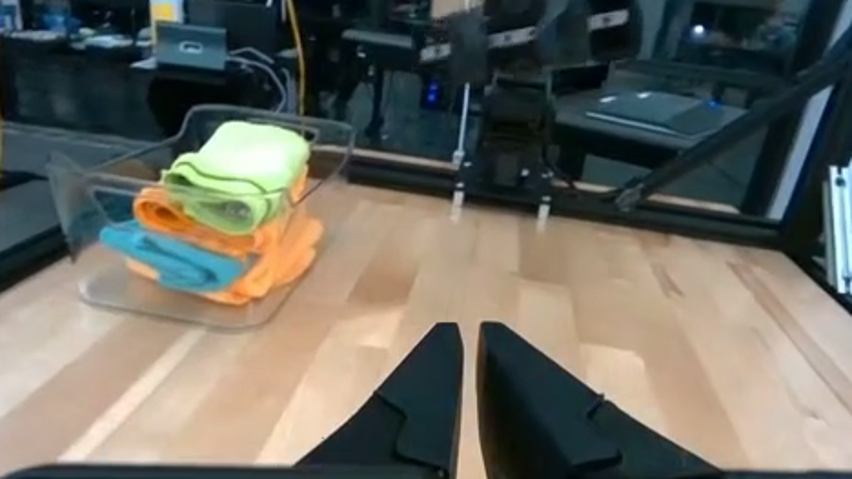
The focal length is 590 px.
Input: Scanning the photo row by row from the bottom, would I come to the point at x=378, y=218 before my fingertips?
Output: No.
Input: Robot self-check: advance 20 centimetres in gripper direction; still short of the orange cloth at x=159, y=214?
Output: yes
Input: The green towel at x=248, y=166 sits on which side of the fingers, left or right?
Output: The answer is left.
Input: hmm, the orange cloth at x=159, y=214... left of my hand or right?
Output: Hmm, left.
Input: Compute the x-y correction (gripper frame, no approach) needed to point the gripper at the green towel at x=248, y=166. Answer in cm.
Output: To line the gripper up with the green towel at x=248, y=166 in its own frame, it should move 13.4 centimetres to the left and 3.5 centimetres down.
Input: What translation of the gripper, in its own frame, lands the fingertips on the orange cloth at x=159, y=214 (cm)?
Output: You'd move 19.2 centimetres to the left, 6.2 centimetres down and 30.0 centimetres forward.
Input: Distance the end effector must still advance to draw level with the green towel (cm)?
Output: Looks like 32.8 centimetres.
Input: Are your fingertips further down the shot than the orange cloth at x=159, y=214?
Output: Yes.
